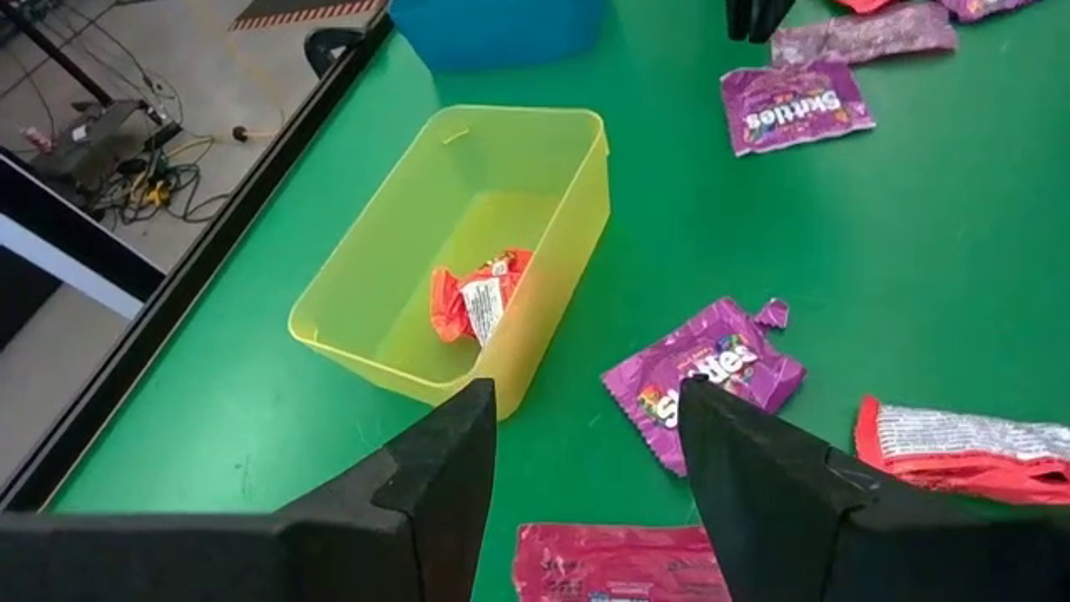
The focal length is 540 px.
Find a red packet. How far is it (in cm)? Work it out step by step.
Pixel: (997, 459)
Endpoints: (958, 491), (969, 415)
Apparent span = sqrt((969 - 958)**2 + (491 - 415)**2) = 77 px
Physical span ~ 3.1 cm
Distance = focal length * physical span / apparent span = 540 * 3.1 / 77 = 21.7 cm
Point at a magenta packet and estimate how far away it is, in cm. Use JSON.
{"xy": [793, 106], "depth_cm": 35.4}
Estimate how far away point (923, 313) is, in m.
0.258
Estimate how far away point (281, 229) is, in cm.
45.5
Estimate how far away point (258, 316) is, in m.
0.403
